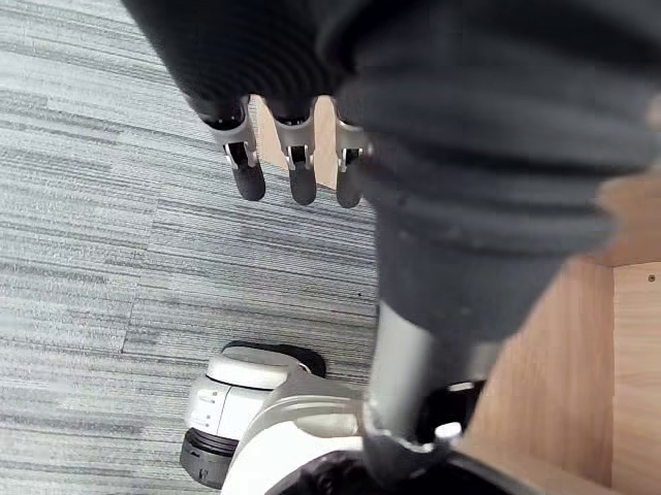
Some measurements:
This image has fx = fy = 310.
Point column 365, row 333 sits 0.630 m from the camera.
Relative to the camera, point column 561, row 382 sits at a depth of 0.621 m.
Between point column 561, row 382 and point column 87, row 316, the distance is 0.884 m.
Point column 575, row 272 is at a depth of 0.662 m.
From where the picture was taken, point column 87, row 316 is about 0.535 m away.
